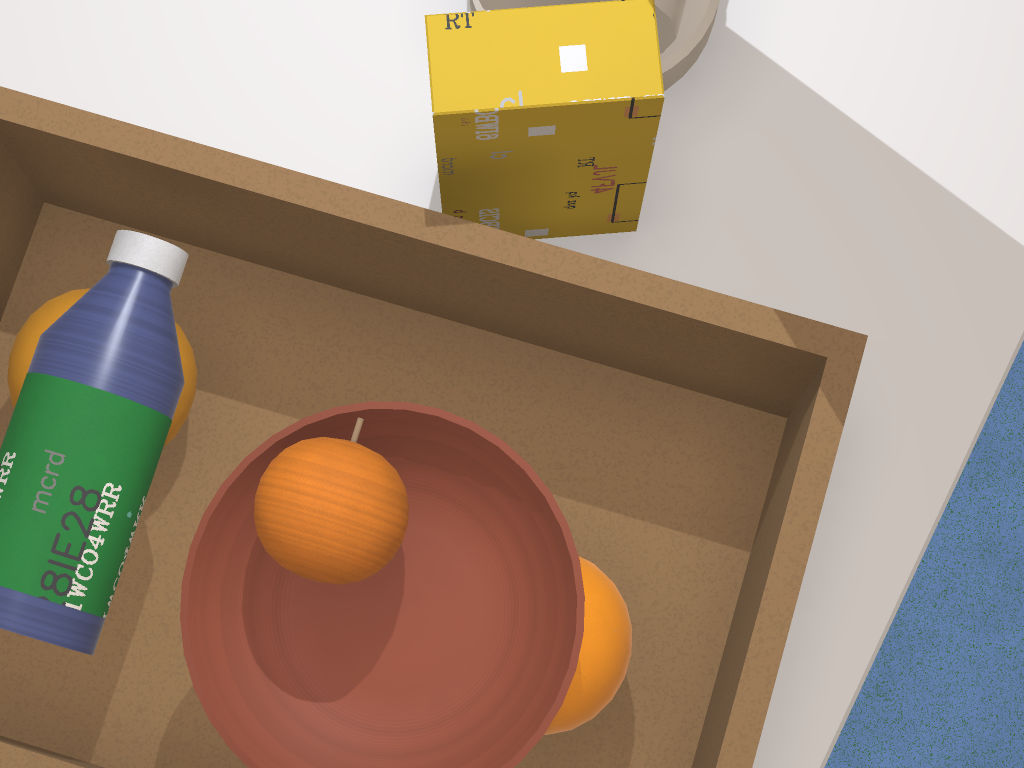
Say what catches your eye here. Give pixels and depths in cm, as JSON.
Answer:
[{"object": "bottle", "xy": [88, 445], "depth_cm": 77.8}, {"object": "bowl", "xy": [401, 633], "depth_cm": 81.8}]

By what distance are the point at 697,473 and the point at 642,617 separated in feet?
0.23

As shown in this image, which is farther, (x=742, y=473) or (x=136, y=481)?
(x=742, y=473)

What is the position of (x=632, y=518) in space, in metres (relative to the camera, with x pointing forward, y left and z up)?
(0.907, -0.054, -0.060)

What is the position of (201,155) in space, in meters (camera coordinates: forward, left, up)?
(0.821, 0.125, 0.092)

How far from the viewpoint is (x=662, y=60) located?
0.92 metres

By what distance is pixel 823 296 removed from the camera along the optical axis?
3.061ft

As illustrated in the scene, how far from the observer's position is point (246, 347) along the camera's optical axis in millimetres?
924

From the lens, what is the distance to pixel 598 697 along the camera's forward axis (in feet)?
2.72

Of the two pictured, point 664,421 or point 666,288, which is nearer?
point 666,288

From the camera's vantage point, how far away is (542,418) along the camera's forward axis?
3.008ft

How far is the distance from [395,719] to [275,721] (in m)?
0.05

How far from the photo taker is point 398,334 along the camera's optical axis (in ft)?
3.04

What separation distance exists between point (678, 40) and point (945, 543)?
2.906ft

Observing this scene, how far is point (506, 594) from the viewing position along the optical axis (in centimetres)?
81.2

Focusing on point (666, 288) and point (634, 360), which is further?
point (634, 360)

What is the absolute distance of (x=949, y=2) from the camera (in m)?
0.96

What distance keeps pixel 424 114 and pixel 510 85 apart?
18.5 cm
